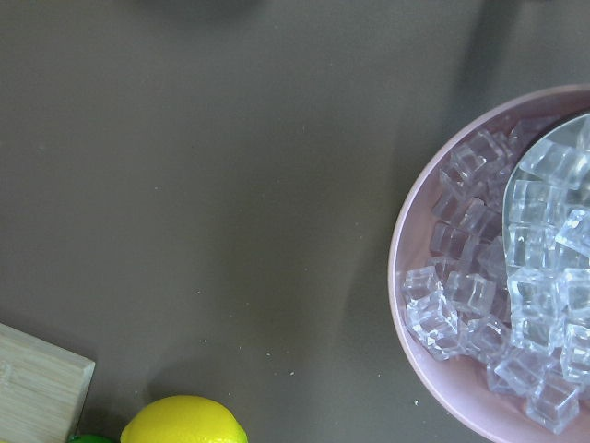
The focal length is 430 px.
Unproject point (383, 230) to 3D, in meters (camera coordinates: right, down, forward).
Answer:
(0.068, 0.008, 0.325)

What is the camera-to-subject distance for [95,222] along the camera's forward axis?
0.347m

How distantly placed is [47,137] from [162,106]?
101 mm

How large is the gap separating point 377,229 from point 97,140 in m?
0.234

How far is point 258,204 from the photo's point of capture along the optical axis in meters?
0.333

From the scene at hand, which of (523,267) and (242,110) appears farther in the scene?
(242,110)

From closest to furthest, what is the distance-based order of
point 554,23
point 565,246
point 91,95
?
point 565,246 < point 554,23 < point 91,95

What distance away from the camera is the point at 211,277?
340mm

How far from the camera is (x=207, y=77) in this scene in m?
0.330

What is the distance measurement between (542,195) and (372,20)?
0.581 ft

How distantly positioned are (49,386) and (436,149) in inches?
13.95

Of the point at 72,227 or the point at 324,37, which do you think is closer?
the point at 324,37

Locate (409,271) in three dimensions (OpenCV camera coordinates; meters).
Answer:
(0.077, 0.035, 0.288)

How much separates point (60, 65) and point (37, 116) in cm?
4.6

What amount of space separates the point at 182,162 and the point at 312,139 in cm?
10.5

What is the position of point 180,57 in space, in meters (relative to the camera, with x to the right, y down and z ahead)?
(-0.090, -0.126, 0.331)

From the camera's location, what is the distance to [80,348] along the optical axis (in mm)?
355

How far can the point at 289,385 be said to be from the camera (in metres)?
0.339

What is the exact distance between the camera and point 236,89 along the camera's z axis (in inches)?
12.95

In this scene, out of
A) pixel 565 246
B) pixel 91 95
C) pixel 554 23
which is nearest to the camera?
pixel 565 246

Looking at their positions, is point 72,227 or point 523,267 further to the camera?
point 72,227

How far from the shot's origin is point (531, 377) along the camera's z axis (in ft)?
0.815

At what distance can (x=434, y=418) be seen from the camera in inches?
13.02
